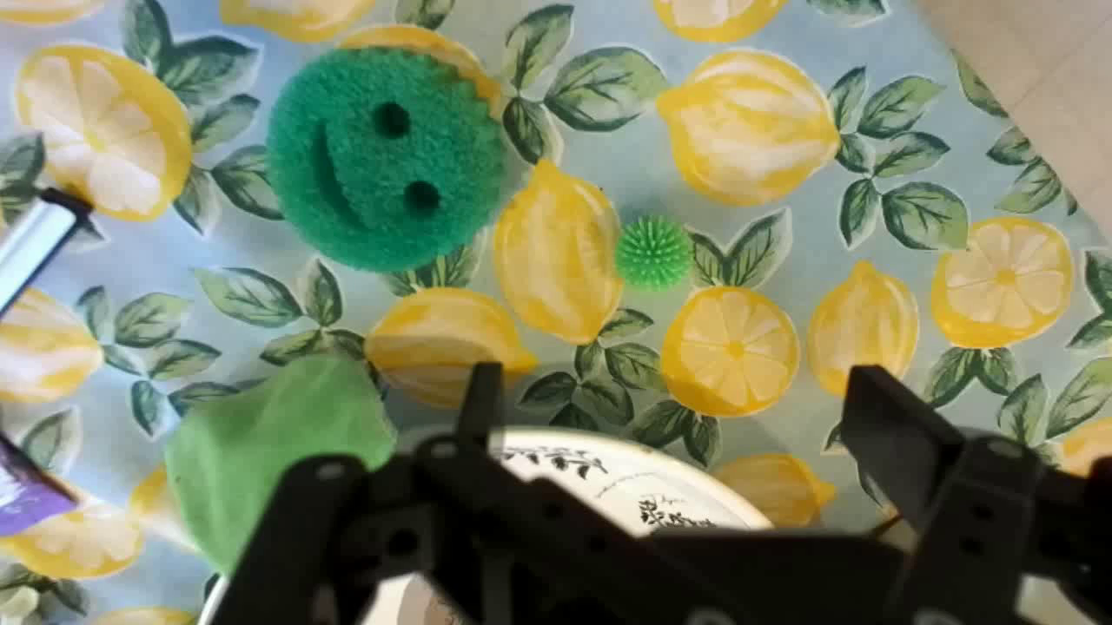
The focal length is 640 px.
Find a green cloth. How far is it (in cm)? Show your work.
Location: (310, 413)
Edges: (181, 511), (369, 378)
Size in pixels = sqrt((369 - 181)^2 + (511 - 378)^2) = 230 px
Real size: about 10.7 cm
Depth = focal length * real size / size in pixels = 640 * 10.7 / 230 = 29.8 cm
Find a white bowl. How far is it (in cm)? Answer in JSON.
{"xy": [646, 491], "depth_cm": 35.0}
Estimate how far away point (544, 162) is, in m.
0.306
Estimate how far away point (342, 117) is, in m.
0.259
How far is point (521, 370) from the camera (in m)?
0.344
